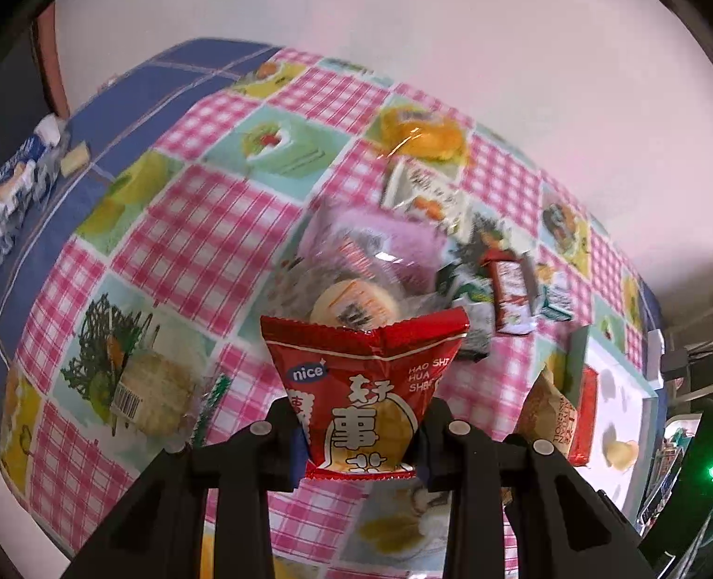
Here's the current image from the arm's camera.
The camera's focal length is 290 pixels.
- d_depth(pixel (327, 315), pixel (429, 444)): 9 centimetres
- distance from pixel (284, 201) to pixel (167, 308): 13 centimetres
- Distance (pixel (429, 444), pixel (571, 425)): 14 centimetres
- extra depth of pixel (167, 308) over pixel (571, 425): 4 centimetres
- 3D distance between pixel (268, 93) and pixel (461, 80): 27 centimetres
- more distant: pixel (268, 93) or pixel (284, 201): pixel (268, 93)
